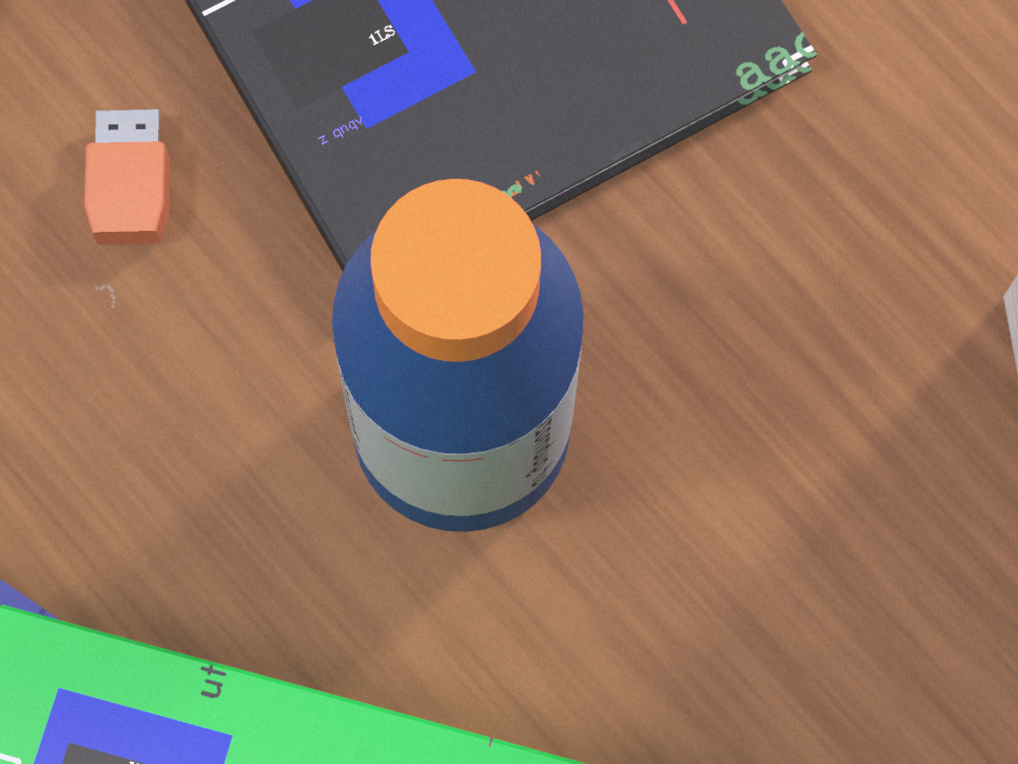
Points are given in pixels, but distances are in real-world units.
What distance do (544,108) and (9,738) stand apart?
0.610 ft

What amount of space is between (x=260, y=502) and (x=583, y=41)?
0.127 meters

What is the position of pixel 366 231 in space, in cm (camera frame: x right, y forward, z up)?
(-3.1, 52.9, 3.3)

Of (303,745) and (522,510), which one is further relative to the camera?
(522,510)

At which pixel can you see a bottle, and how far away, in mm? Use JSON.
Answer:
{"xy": [458, 356], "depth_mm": 428}

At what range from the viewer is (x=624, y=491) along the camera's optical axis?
0.522 metres

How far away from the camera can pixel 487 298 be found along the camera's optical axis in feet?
1.381

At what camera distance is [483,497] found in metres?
0.492

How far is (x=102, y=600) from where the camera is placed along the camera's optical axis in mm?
514

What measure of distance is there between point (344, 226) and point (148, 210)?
0.142 ft

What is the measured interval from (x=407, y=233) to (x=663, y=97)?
132mm

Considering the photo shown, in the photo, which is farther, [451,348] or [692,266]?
[692,266]

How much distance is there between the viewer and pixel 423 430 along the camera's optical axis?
44.7cm

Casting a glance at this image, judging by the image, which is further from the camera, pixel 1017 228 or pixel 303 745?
pixel 1017 228

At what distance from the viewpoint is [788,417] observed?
20.77 inches

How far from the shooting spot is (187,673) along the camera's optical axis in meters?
0.453

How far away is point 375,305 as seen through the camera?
1.434 feet

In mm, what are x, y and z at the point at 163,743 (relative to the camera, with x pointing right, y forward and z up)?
(-65, 449, -68)
